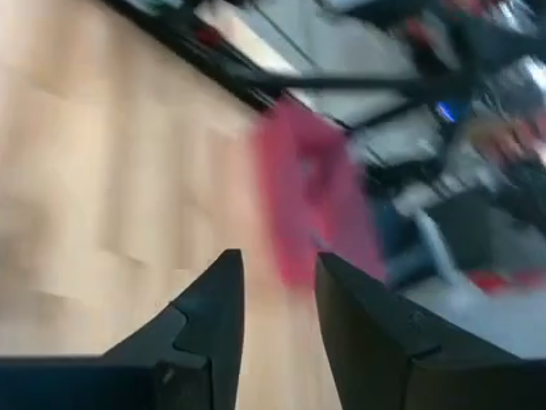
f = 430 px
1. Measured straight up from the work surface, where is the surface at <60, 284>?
Its height is 0 mm.
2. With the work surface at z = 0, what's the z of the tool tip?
I'd estimate 238 mm.
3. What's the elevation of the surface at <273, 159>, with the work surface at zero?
Its height is 25 mm.
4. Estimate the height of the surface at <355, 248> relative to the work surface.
It's 39 mm up.
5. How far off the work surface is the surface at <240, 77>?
It's 23 mm up.
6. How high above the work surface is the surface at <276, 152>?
Its height is 32 mm.
